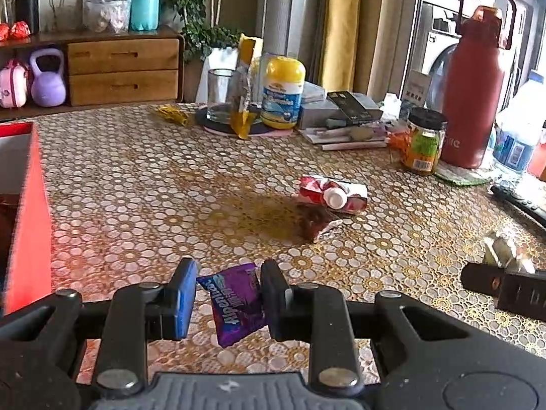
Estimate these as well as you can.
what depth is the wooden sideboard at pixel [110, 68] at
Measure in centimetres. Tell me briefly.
Close to 150.8 centimetres.
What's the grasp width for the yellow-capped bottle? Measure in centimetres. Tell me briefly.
Something like 5.8 centimetres.
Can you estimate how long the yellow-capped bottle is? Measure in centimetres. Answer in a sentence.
I'd say 11.1 centimetres.
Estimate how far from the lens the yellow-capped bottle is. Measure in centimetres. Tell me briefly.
54.7 centimetres, roughly.
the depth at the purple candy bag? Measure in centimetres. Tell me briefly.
Roughly 13.5 centimetres.
